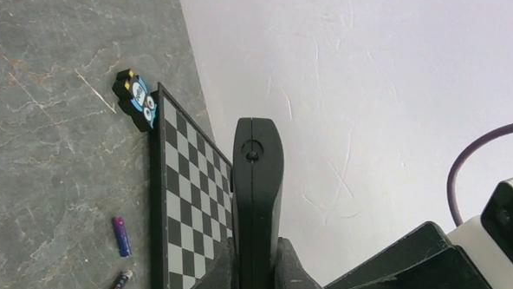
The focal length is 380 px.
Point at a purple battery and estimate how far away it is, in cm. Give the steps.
Position in the image: (120, 233)
Endpoints: (116, 217), (126, 256)
Apparent span = √((126 − 116)² + (256 − 217)²) = 40 px
Real span ≈ 4.3 cm
Distance from the camera = focal length × real span / apparent span = 380 × 4.3 / 40 = 40.9 cm
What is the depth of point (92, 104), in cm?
40.4
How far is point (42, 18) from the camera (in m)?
0.355
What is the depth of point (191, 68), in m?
0.732
